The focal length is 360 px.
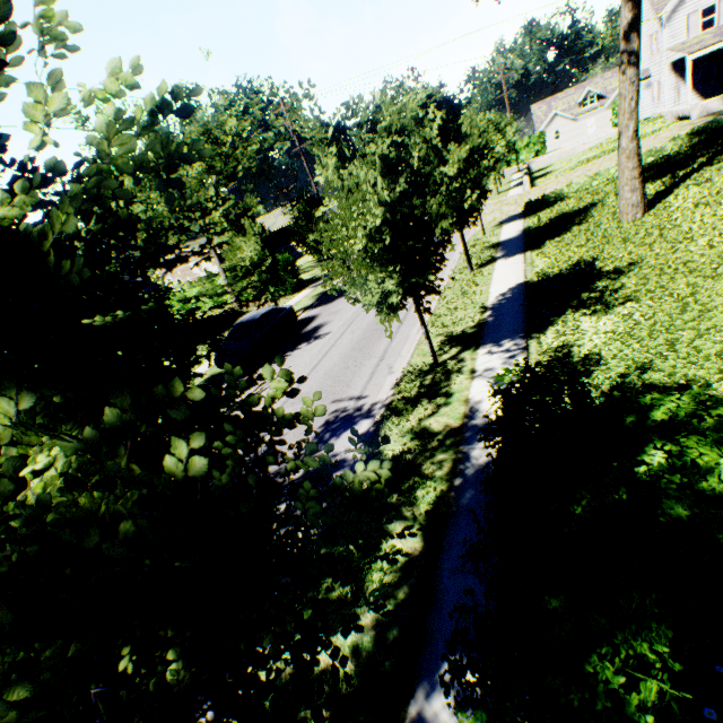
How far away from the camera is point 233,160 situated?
24281 millimetres

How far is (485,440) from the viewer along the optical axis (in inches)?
163

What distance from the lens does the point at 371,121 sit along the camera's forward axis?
687cm

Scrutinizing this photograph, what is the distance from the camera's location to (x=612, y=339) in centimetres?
754

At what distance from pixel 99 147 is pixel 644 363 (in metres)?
7.99

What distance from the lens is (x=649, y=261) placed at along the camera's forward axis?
9.73 meters

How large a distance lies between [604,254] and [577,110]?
69335mm

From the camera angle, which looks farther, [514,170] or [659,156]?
[514,170]

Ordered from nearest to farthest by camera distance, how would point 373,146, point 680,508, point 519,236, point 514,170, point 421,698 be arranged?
point 680,508 < point 421,698 < point 373,146 < point 519,236 < point 514,170

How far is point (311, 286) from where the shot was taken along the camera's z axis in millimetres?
27984

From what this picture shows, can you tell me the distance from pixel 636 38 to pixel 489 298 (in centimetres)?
856

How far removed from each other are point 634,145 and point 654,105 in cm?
3060

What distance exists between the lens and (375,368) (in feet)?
35.9

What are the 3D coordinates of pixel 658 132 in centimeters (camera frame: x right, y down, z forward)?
(2206, -1702, 2689)

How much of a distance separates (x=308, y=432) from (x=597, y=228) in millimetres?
16572

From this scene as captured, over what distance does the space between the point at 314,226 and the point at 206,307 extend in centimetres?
1500

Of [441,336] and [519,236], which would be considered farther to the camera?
[519,236]

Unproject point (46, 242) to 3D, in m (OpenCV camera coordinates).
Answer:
(-1.14, -0.43, 1.31)

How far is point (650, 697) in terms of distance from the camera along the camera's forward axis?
1.94 meters

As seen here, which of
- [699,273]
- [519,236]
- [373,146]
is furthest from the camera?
[519,236]

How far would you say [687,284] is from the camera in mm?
7941

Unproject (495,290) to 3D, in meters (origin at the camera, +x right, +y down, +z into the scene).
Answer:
(4.71, -2.48, 12.71)
